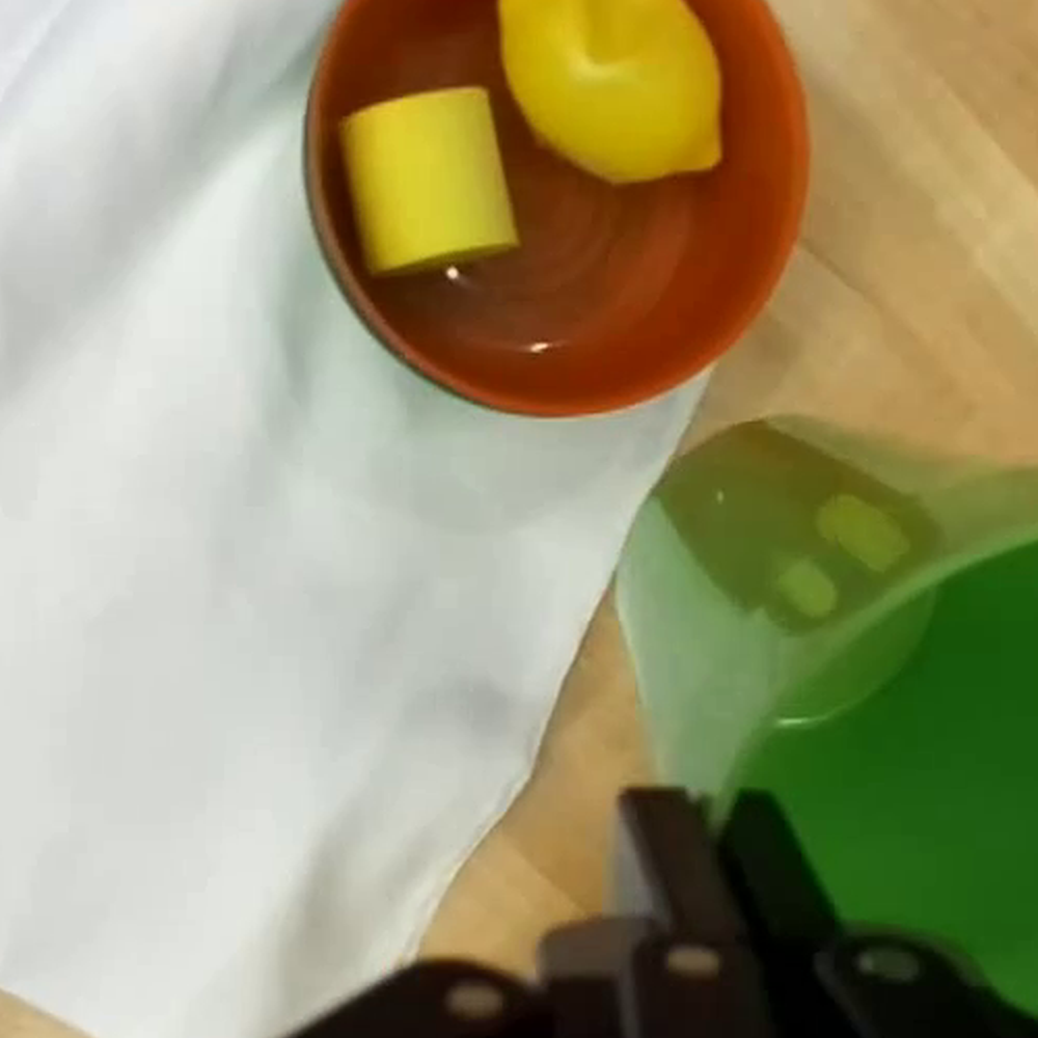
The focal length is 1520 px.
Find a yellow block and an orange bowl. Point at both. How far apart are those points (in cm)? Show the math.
Yellow block: pixel (422, 148), depth ≈ 36.4 cm
Orange bowl: pixel (561, 329), depth ≈ 41.6 cm
Offset in the image plane ≈ 4.7 cm
Depth offset = 41.6 − 36.4 = 5.2 cm
Total distance = √(offset in the image plane² + depth offset²) = √(4.7² + 5.2²) = 7.0 cm
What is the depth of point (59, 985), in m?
0.432
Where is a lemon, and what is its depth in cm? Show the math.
Position in the image: (607, 48)
Opposite edges: (509, 86), (719, 86)
Span in the image = 719 − 509 = 210 px
True span ≈ 5.2 cm
Depth = focal length × true span ÷ span in the image = 1520 × 5.2 ÷ 210 = 37.6 cm
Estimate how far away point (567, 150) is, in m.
0.381
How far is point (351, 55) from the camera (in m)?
0.366
